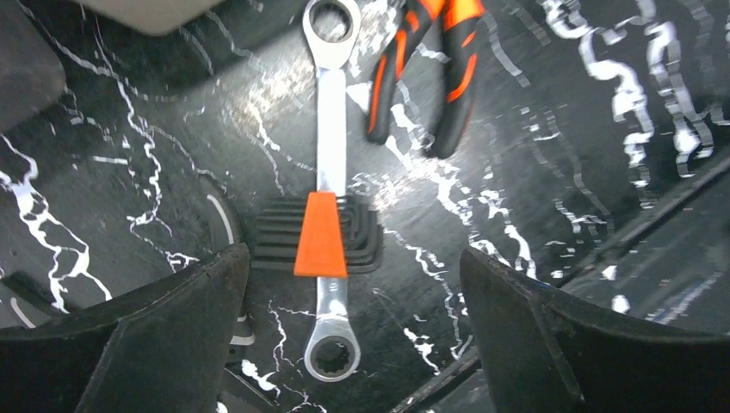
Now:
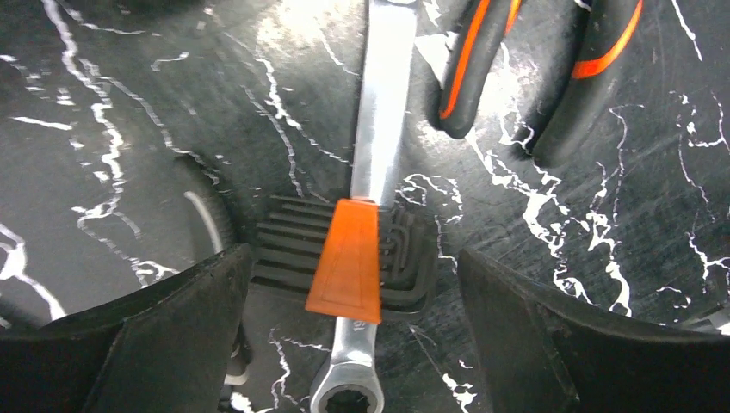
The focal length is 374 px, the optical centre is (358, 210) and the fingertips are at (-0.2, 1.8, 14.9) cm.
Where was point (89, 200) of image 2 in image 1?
[140, 210]
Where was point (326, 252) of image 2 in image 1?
[304, 229]
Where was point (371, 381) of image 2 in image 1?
[348, 332]
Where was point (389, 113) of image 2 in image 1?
[335, 133]
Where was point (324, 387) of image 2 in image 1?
[314, 340]
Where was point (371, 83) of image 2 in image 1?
[322, 115]
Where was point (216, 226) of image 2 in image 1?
[228, 221]
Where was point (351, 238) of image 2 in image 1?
[320, 217]
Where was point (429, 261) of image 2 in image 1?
[375, 228]
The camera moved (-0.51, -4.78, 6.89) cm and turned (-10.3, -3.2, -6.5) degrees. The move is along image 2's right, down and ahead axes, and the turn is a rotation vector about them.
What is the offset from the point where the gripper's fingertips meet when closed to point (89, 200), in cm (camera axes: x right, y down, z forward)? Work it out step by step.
Match in image 1: (140, 210)
Lens distortion: small
Corrected for the turn = (140, 210) rotated by (10.3, 3.2, 6.5) degrees = (168, 120)
Shift in y = 120 - 200 = -80 px
Pixels from centre = 120 - 210 = -90 px
Depth = (focal length · move down - pixels from centre · move ahead) / shift = (374 · (-4.78) - (-90) · 6.89) / (-80) = (-1787.72 - (-620.1)) / (-80) = -1167.62 / (-80) = 14.6 cm
Right of the camera = (x - centre x) · depth / focal length = (89 - 358) · 14.6 / 374 = -10.5 cm
Down from the camera = (y - centre y) · depth / focal length = (200 - 210) · 14.6 / 374 = -0.4 cm
Offset = (right, down, depth) - fingertips = (-10.5, -0.4, 14.6) - (-0.2, 1.8, 14.9) = (-10.3, -2.2, -0.3) cm
Between the fingers? no
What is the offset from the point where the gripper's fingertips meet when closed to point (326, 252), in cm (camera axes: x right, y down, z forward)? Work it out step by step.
Match in image 1: (304, 229)
Lens distortion: small
Corrected for the turn = (304, 229) rotated by (10.3, 3.2, 6.5) degrees = (327, 157)
Shift in y = 157 - 252 = -95 px
Pixels from centre = 157 - 210 = -53 px
Depth = (focal length · move down - pixels from centre · move ahead) / shift = (374 · (-4.78) - (-53) · 6.89) / (-95) = (-1787.72 - (-365.17)) / (-95) = -1422.55 / (-95) = 15.0 cm
Right of the camera = (x - centre x) · depth / focal length = (326 - 358) · 15.0 / 374 = -1.3 cm
Down from the camera = (y - centre y) · depth / focal length = (252 - 210) · 15.0 / 374 = 1.7 cm
Offset = (right, down, depth) - fingertips = (-1.3, 1.7, 15.0) - (-0.2, 1.8, 14.9) = (-1.1, -0.1, 0.1) cm
Between the fingers? yes
